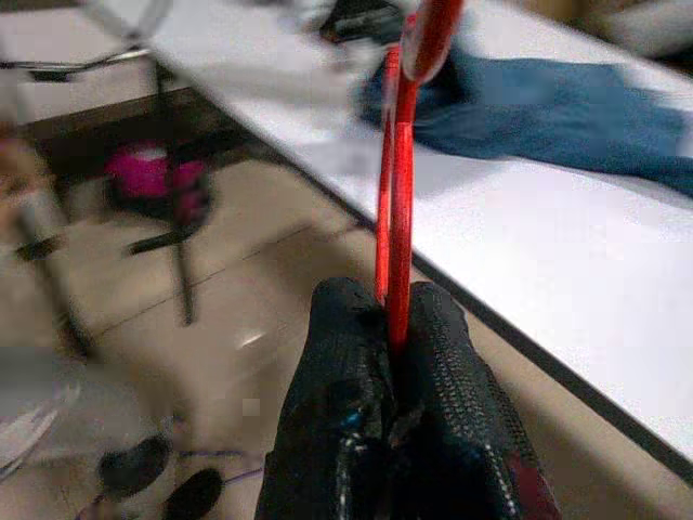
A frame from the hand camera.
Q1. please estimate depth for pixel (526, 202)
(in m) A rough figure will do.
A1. 0.35 metres

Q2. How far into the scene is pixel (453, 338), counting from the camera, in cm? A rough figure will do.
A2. 7 centimetres

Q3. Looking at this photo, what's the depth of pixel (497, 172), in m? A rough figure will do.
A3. 0.38 metres

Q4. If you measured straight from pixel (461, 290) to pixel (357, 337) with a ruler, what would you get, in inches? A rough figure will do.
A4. 9 inches

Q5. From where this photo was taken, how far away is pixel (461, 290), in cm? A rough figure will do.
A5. 28 centimetres

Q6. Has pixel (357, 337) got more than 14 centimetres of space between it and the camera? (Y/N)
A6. N

